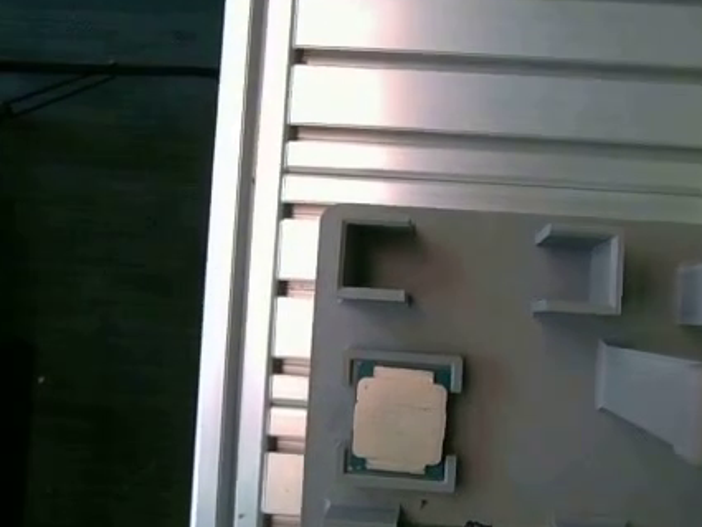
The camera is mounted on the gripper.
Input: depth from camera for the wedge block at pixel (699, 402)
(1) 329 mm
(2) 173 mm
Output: (2)
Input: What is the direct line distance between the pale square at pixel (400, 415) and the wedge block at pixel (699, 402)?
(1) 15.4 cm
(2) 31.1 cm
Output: (1)
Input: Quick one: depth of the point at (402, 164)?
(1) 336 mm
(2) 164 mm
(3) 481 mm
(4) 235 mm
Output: (1)
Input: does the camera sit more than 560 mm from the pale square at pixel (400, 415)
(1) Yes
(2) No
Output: (2)
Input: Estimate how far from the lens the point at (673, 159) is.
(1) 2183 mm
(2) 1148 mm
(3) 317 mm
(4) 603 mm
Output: (3)
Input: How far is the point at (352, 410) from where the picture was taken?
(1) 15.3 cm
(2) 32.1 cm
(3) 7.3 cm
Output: (2)
